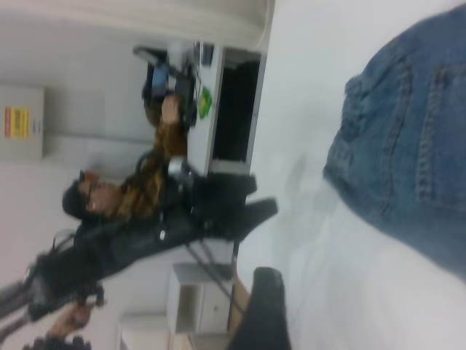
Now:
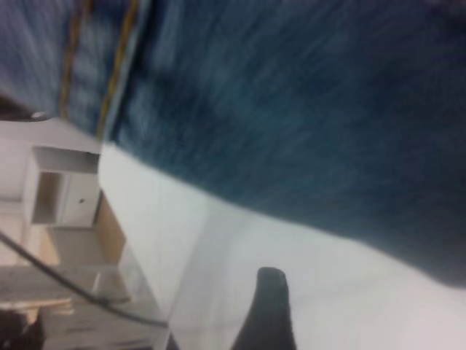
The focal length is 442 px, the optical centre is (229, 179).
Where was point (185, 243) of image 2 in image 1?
[296, 304]
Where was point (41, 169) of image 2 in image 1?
[181, 283]
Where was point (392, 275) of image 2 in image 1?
[386, 293]
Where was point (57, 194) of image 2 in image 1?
[195, 304]
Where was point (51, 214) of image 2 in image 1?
[191, 323]
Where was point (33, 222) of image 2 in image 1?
[176, 332]
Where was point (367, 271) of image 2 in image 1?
[377, 294]
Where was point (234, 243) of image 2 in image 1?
[321, 296]
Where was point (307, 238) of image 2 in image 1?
[353, 284]
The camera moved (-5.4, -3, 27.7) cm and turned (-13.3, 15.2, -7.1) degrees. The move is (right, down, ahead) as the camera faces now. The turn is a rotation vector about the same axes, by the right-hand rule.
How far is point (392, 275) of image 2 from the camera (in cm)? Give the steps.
Match in image 1: (386, 293)
Lens distortion: small
With the camera's turn undone = (386, 293) rotated by (13.3, -15.2, 7.1) degrees = (252, 195)
Parallax in x = 252 - 392 = -140 px
Pixels from centre = 252 - 229 = 23 px
Depth = (focal length * move right - pixels from centre * move ahead) / parallax = (442 * (-5.4) - 23 * 27.7) / (-140) = (-2386.8 - 637.1) / (-140) = -3023.9 / (-140) = 21.6 cm
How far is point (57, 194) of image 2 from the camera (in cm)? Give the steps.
Match in image 1: (195, 304)
Lens distortion: small
With the camera's turn undone = (195, 304) rotated by (13.3, -15.2, 7.1) degrees = (65, 189)
Parallax in x = 65 - 57 = 8 px, too small to triangulate
Depth ≈ 308.8 cm
